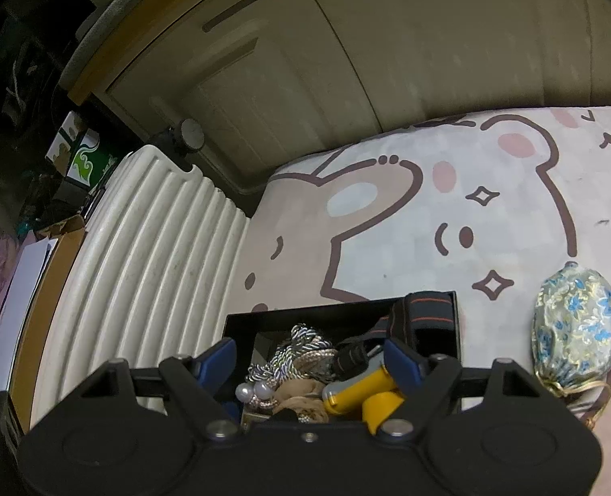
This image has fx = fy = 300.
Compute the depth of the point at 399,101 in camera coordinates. 356 mm
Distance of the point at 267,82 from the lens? 360 mm
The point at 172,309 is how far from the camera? 313 mm
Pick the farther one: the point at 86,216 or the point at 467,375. the point at 86,216
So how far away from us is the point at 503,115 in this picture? 297 mm
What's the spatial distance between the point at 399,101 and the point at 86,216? 428 mm
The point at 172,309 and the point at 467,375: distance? 313 mm
